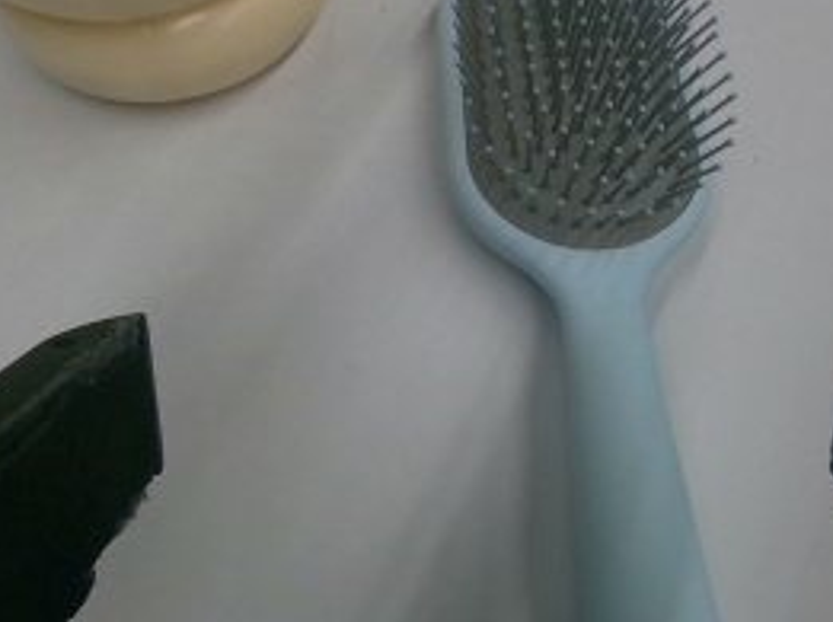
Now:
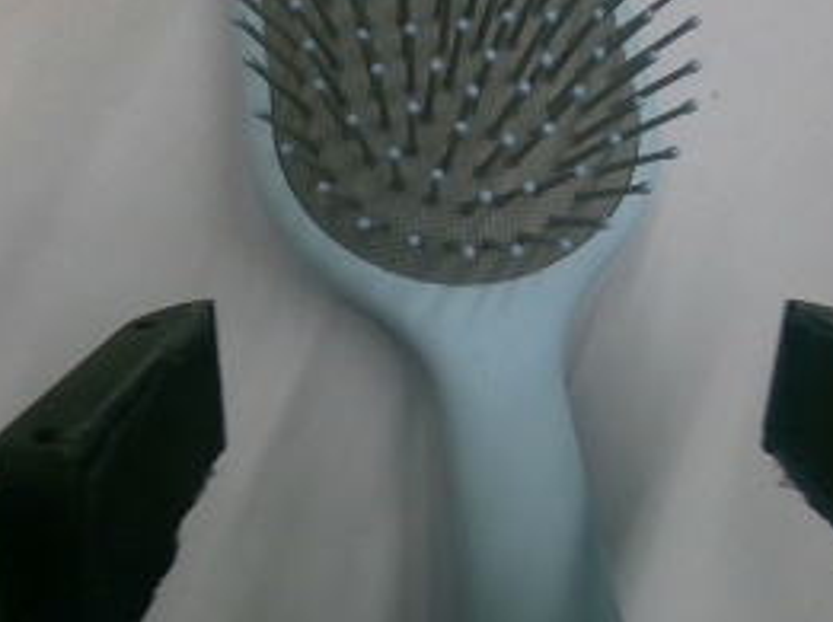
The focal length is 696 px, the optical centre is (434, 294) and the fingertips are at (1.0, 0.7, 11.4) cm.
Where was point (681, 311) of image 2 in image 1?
[730, 296]
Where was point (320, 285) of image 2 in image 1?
[484, 250]
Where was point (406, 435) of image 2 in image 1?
[539, 375]
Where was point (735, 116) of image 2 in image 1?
[770, 174]
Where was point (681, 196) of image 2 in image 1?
[731, 221]
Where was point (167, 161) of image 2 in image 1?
[385, 178]
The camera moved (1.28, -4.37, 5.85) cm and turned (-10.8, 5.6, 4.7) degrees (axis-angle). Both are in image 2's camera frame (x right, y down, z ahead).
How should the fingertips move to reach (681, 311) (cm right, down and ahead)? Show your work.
In image 1: (730, 296)
Lens distortion: small
Corrected for the turn = (730, 296) rotated by (10.8, -5.6, -4.7) degrees = (651, 144)
Parallax in y = 144 - 311 = -167 px
Pixels from centre = 144 - 294 = -150 px
Depth = (focal length * move down - pixels from centre * move ahead) / parallax = (696 * (-4.37) - (-150) * 5.85) / (-167) = (-3041.52 - (-877.5)) / (-167) = -2164.02 / (-167) = 13.0 cm
Right of the camera = (x - centre x) * depth / focal length = (681 - 434) * 13.0 / 696 = 4.6 cm
Down from the camera = (y - centre y) * depth / focal length = (311 - 294) * 13.0 / 696 = 0.3 cm
From the fingertips = (right, down, depth) - fingertips = (4.6, 0.3, 13.0) - (1.0, 0.7, 11.4) = (3.6, -0.4, 1.6) cm
Is that point where the fingertips would close? no
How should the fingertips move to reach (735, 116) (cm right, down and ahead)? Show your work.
In image 1: (770, 174)
Lens distortion: small
Corrected for the turn = (770, 174) rotated by (10.8, -5.6, -4.7) degrees = (689, 15)
Parallax in y = 15 - 116 = -101 px
Pixels from centre = 15 - 294 = -279 px
Depth = (focal length * move down - pixels from centre * move ahead) / parallax = (696 * (-4.37) - (-279) * 5.85) / (-101) = (-3041.52 - (-1632.15)) / (-101) = -1409.37 / (-101) = 14.0 cm
Right of the camera = (x - centre x) * depth / focal length = (735 - 434) * 14.0 / 696 = 6.1 cm
Down from the camera = (y - centre y) * depth / focal length = (116 - 294) * 14.0 / 696 = -3.6 cm
From the fingertips = (right, down, depth) - fingertips = (6.1, -3.6, 14.0) - (1.0, 0.7, 11.4) = (5.1, -4.3, 2.6) cm
Is that point where the fingertips would close? no
